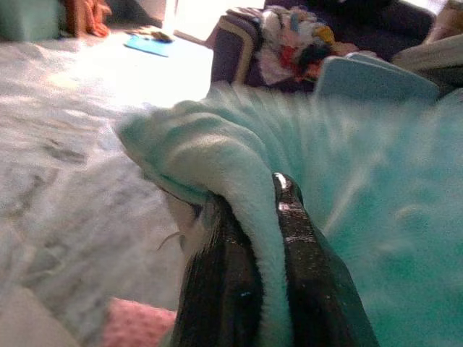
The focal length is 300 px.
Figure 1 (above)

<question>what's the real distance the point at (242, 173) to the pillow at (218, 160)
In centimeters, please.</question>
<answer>Approx. 0.9 cm.</answer>
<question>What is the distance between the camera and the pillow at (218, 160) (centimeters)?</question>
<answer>Approx. 7.5 cm.</answer>
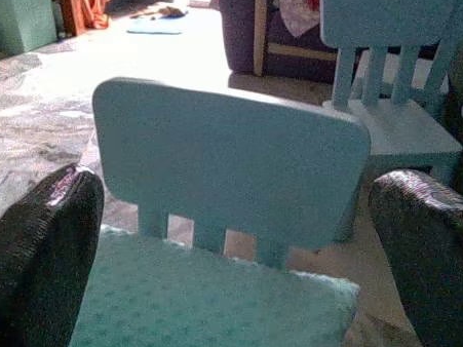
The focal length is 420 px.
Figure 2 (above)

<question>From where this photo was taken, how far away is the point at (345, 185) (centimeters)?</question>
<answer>Approx. 52.1 cm.</answer>
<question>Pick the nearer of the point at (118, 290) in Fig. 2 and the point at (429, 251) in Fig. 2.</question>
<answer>The point at (429, 251) in Fig. 2.</answer>
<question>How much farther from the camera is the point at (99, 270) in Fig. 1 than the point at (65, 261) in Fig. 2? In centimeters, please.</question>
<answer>83.8 cm.</answer>
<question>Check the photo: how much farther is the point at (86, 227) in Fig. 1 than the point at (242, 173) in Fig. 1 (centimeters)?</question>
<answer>Approx. 93.8 cm.</answer>
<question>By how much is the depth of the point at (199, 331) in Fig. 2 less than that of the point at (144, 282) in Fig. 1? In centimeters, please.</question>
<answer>44.5 cm.</answer>
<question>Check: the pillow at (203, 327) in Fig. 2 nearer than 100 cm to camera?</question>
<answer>Yes.</answer>
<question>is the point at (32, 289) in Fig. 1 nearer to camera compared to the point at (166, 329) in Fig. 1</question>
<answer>No.</answer>
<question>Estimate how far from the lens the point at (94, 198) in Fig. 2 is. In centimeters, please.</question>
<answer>Approx. 9.4 cm.</answer>
